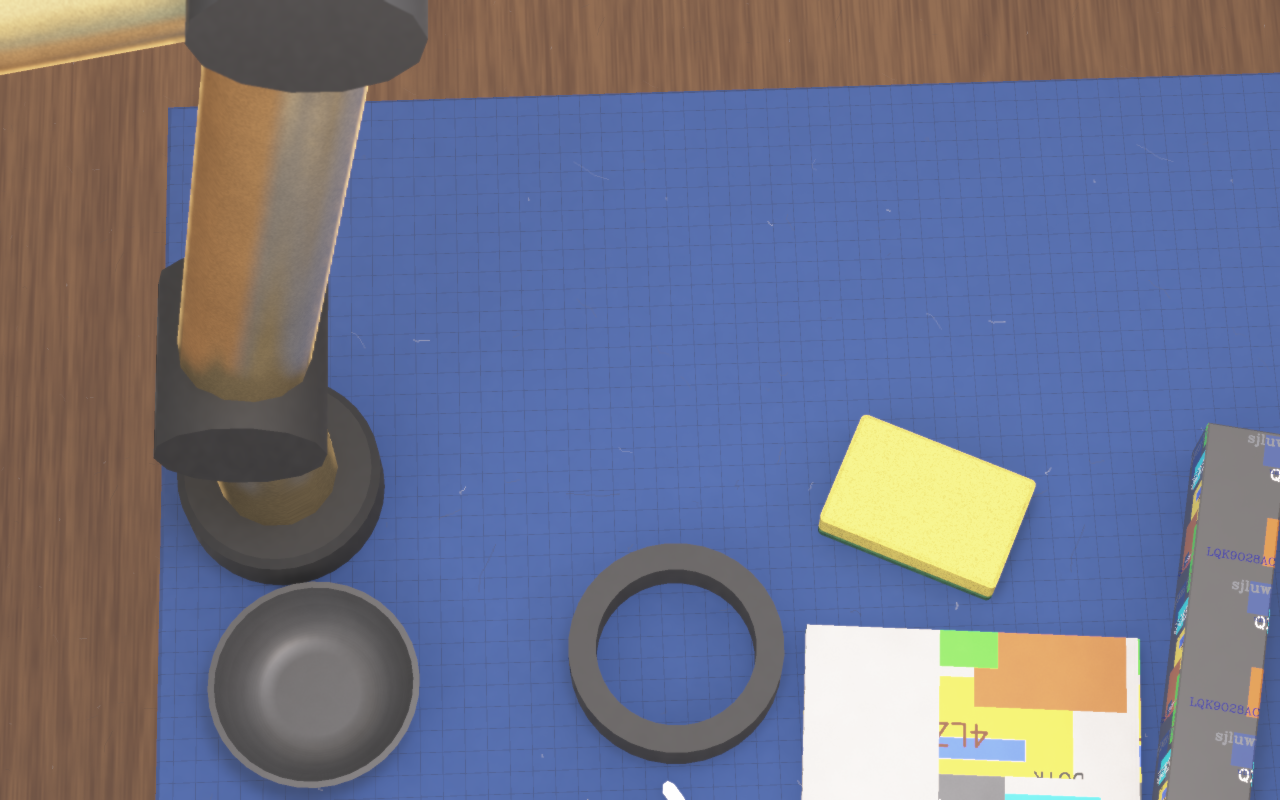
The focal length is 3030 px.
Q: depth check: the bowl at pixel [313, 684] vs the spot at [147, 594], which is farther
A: Probably the spot at [147, 594].
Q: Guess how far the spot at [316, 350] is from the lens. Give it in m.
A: Somewhere near 1.30 m.
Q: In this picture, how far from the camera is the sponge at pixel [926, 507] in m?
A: 1.45 m.
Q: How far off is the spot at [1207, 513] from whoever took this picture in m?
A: About 1.43 m from the camera.
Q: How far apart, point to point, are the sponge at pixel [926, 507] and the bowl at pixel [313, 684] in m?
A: approx 0.30 m
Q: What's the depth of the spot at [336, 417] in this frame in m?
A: 1.46 m from the camera.
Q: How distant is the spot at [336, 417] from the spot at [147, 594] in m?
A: approx 0.99 m
